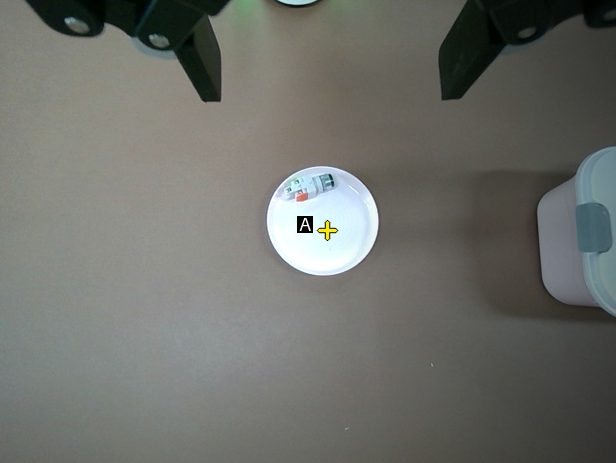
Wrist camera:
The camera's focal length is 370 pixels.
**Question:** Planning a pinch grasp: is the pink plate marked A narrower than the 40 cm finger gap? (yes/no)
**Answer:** yes

